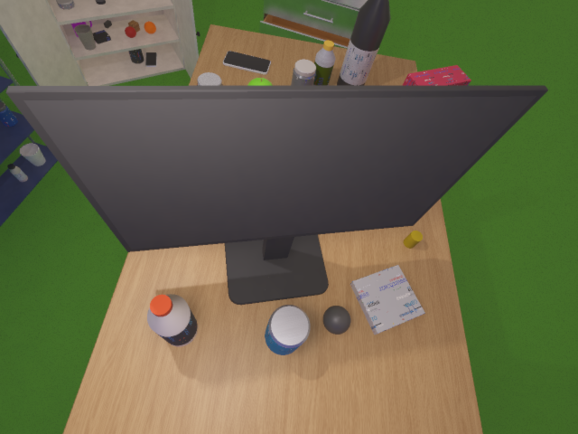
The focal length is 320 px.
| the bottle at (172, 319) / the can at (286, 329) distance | 0.189 m |
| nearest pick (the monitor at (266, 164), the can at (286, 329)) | the monitor |
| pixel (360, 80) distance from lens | 1.001 m |
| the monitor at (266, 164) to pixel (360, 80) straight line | 0.738 m |
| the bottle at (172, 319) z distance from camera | 0.497 m |
